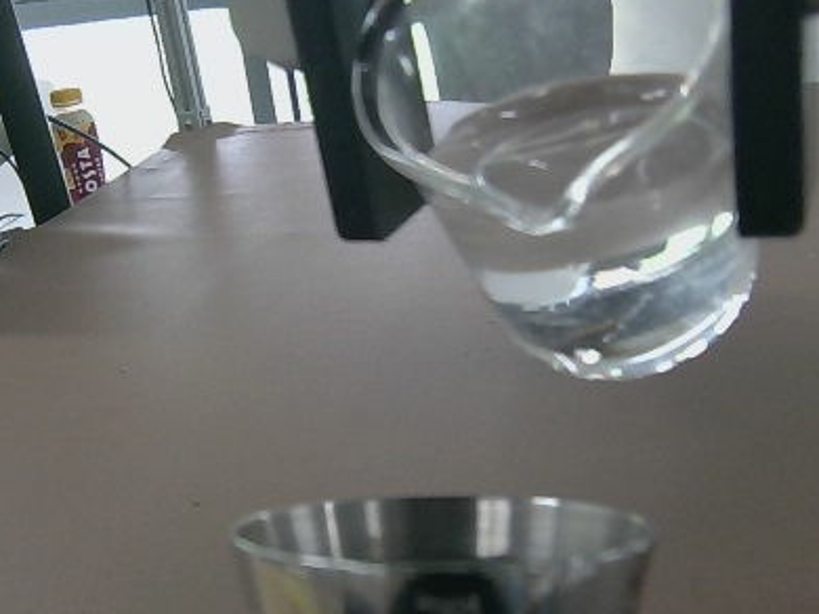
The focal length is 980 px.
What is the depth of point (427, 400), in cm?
52.5
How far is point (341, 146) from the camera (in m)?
0.155
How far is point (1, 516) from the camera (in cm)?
47.8
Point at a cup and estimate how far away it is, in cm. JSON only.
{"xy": [544, 62], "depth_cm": 13.6}
